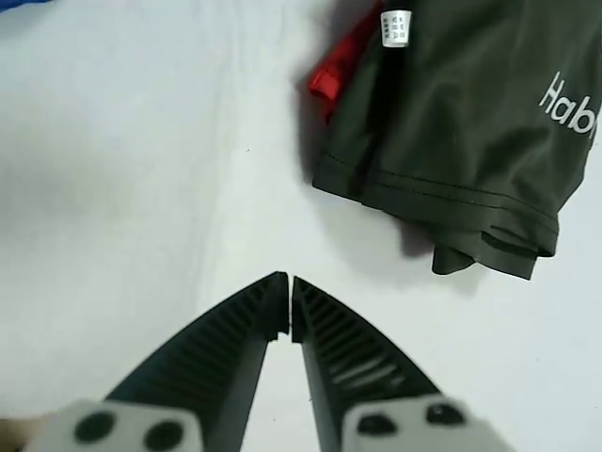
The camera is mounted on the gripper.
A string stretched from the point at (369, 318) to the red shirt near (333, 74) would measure 12.8 cm.
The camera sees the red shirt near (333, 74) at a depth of 19.3 cm.
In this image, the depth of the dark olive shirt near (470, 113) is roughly 18.8 cm.
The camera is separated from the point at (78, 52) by 16.9 cm.
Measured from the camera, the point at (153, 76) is 18.1 cm away.
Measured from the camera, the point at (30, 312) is 16.5 cm away.
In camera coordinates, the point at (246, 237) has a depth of 20.1 cm.
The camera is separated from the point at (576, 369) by 31.7 cm.
